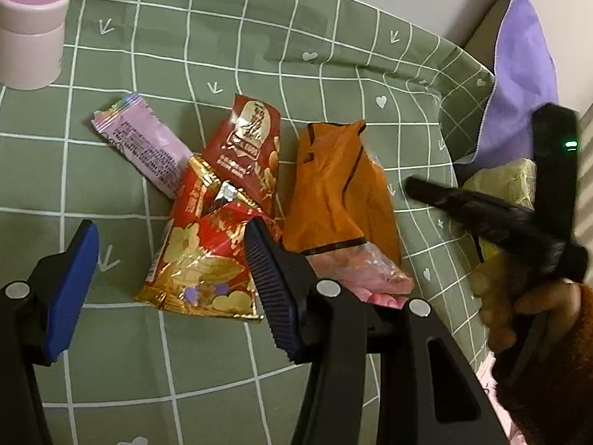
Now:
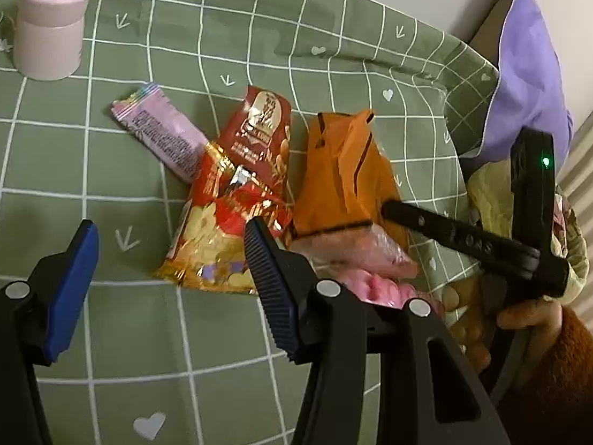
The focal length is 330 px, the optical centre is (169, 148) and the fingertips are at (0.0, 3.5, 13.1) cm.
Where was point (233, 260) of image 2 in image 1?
[218, 282]
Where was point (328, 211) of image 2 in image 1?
[319, 229]
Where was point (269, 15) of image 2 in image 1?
[259, 20]
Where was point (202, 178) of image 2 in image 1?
[185, 195]
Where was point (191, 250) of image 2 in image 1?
[172, 272]
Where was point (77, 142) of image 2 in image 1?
[56, 155]
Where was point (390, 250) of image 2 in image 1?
[384, 268]
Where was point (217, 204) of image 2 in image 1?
[200, 224]
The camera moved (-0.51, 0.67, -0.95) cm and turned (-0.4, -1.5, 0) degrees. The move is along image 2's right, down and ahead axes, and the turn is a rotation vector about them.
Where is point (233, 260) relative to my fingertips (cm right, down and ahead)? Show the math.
In image 1: (218, 282)
Lens distortion: too large to triangulate
Depth by eye: about 15.2 cm
Right of the camera: about 3.1 cm
Down from the camera: about 5.4 cm
Offset = (right, down, depth) - fingertips = (3.1, 5.4, 15.2) - (0.0, 3.5, 13.1) = (3.1, 1.9, 2.1) cm
Between the fingers? no
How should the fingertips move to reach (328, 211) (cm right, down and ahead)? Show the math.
In image 1: (319, 229)
Lens distortion: too large to triangulate
Depth by eye: about 18.2 cm
Right of the camera: about 9.7 cm
Down from the camera: about 3.8 cm
Offset = (right, down, depth) - fingertips = (9.7, 3.8, 18.2) - (0.0, 3.5, 13.1) = (9.7, 0.3, 5.1) cm
Between the fingers? no
